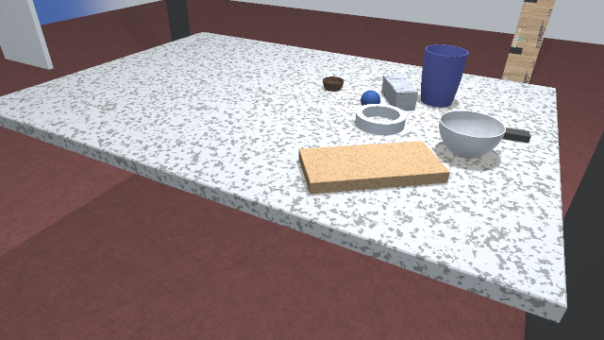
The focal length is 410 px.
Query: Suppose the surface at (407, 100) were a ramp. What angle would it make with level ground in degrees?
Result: 90
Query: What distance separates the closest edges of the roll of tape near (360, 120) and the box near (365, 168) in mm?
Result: 69
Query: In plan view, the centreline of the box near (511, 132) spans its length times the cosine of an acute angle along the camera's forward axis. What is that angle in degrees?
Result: 71
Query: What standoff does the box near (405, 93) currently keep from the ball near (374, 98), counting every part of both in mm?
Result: 31
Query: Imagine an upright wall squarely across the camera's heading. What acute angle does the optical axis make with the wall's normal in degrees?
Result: 32
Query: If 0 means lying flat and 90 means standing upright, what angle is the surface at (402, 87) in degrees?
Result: 1
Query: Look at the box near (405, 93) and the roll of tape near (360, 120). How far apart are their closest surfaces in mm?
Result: 31
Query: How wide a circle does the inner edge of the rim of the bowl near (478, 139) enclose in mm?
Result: 106
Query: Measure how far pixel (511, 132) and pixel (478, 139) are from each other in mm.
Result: 159
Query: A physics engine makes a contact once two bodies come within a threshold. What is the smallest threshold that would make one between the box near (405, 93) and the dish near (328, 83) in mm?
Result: 93
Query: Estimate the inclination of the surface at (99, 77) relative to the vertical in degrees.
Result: 90
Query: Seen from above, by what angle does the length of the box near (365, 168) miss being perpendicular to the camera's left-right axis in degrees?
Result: 80
